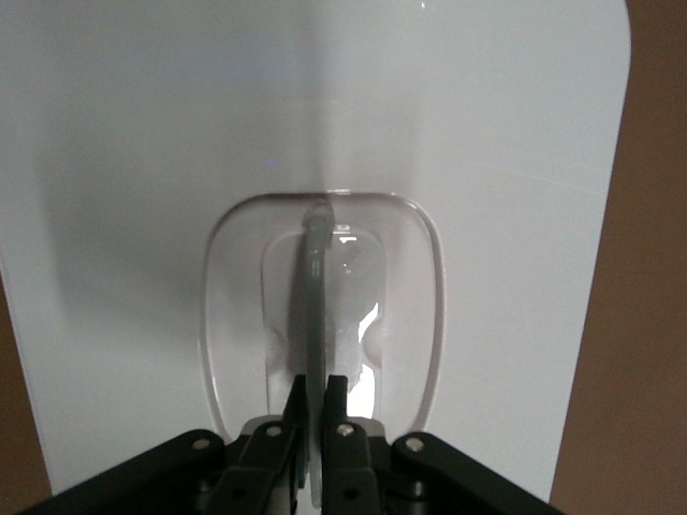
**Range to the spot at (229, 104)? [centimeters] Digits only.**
17

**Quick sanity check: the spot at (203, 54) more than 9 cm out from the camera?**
Yes

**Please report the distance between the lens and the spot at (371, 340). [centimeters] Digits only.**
21

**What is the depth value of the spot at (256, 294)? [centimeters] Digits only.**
20

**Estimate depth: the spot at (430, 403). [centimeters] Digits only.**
22

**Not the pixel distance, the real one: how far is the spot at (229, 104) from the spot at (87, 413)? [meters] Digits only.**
0.17

